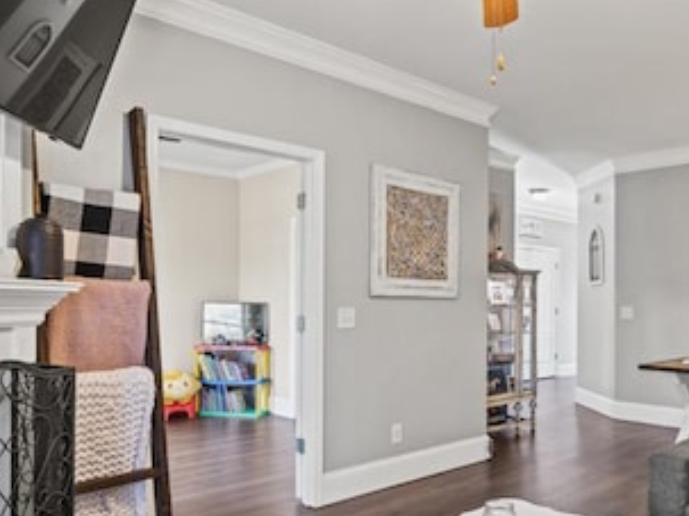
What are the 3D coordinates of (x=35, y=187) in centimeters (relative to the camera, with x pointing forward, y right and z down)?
(269, -116, -25)

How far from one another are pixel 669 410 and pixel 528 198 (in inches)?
156

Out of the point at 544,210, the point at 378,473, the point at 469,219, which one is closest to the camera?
the point at 378,473

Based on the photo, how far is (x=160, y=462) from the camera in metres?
2.82

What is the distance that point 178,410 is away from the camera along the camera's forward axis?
246 inches

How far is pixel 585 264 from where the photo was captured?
6.91 metres

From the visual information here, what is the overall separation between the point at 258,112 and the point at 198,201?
3.37 meters

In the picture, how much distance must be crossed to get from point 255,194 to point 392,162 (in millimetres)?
3029

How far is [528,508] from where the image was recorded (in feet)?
6.81

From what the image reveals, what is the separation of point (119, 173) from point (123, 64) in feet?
1.60

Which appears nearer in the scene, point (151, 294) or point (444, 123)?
point (151, 294)

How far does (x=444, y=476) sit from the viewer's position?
4105 mm

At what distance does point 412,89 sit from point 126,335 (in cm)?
238

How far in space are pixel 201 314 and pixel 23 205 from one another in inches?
168

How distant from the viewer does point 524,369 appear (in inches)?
223

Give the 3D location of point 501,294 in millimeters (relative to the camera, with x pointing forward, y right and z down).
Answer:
(5428, 1376, 326)

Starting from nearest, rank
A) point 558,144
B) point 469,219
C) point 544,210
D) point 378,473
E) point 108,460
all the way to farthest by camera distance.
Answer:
point 108,460 → point 378,473 → point 469,219 → point 558,144 → point 544,210

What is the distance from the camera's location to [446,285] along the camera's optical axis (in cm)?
434

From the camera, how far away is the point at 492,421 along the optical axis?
530 cm

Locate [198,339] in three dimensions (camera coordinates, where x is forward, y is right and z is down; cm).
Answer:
(673, -144, 87)

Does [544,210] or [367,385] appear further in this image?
[544,210]

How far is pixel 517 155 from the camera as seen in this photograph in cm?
612
